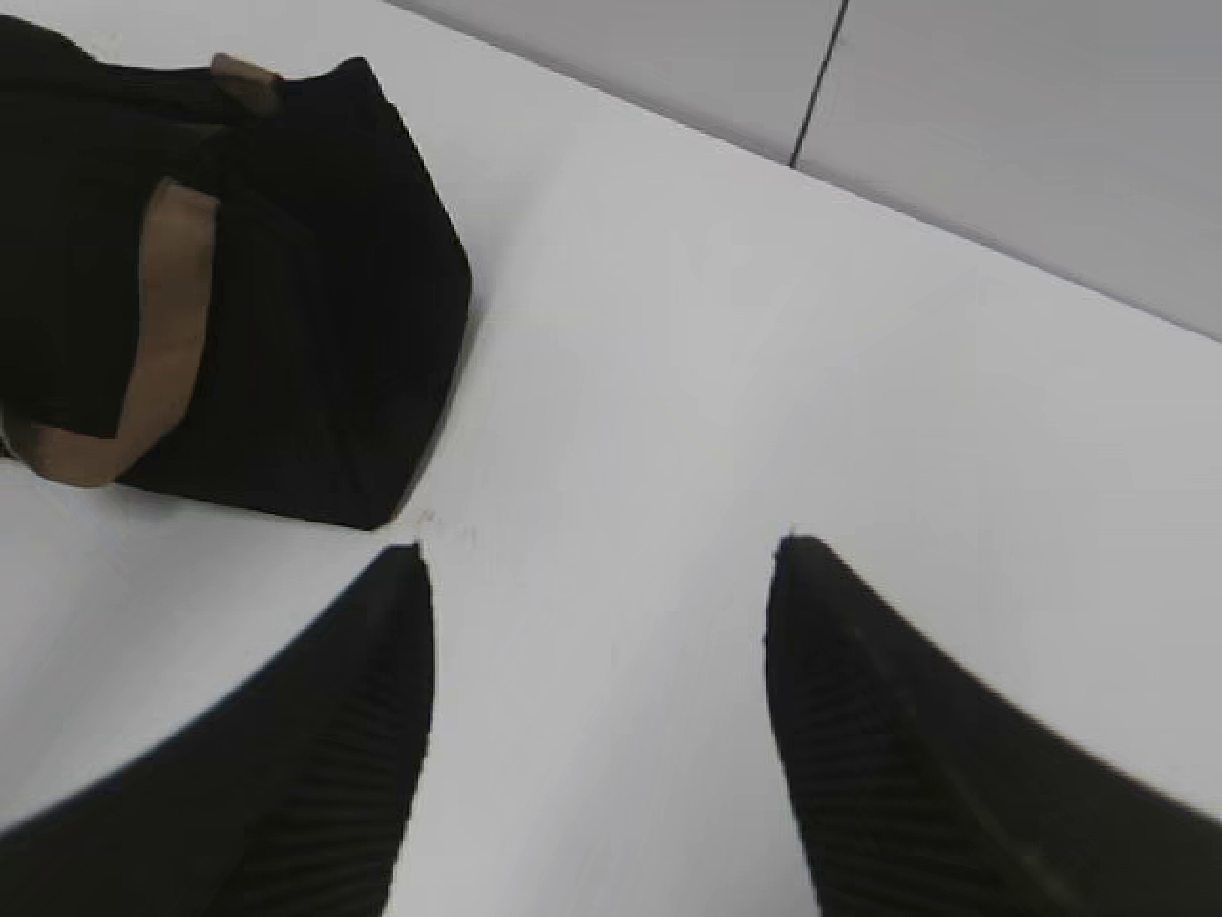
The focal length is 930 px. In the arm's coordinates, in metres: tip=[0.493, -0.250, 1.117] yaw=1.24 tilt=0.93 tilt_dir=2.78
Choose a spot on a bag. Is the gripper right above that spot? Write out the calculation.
Bag: at (247, 287)
Spot straight below the gripper: (566, 847)
Error right in the image ≈ -0.126 m
Error up in the image ≈ 0.186 m
Image right, in the arm's axes = (cos(yaw), sin(yaw)) = (cos(1.24), sin(1.24)) = (0.325, 0.946)
Image up, in the arm's axes = (-sin(yaw), cos(yaw)) = (-0.946, 0.325)
Move = error right × image right + error up × image up = -0.126 × (0.325, 0.946) + 0.186 × (-0.946, 0.325) = (-0.217, -0.059) m
Goal = tip + move = (0.493, -0.250) + (-0.217, -0.059) = (0.276, -0.309) m
Length of the move = √((-0.217)² + (-0.059)²) = 0.225 m
Lined up (within 0.02 m)? 0.225 ≥ 0.02, so no
